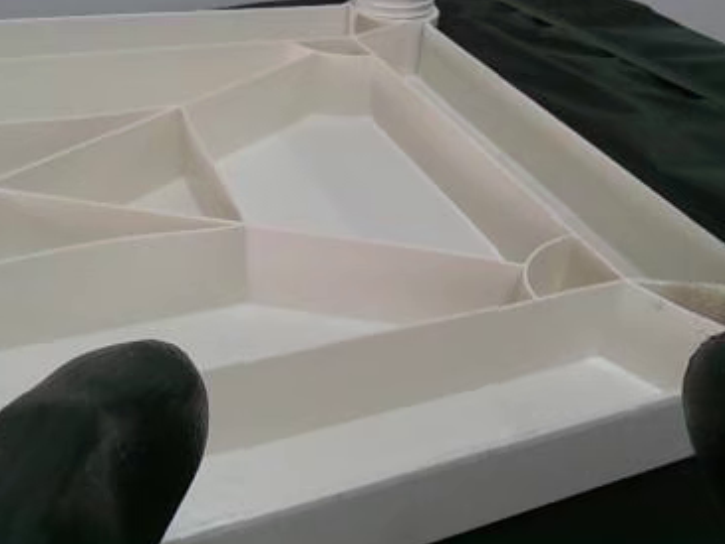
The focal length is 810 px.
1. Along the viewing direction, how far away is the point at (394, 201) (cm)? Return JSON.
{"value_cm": 36.2}
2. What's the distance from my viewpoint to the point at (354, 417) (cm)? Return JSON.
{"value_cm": 24.4}
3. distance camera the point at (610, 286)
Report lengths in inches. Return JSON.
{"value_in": 10.9}
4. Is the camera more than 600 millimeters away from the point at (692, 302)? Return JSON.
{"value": false}
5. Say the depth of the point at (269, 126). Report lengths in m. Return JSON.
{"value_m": 0.402}
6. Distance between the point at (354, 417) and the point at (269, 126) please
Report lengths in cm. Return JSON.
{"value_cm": 20.0}
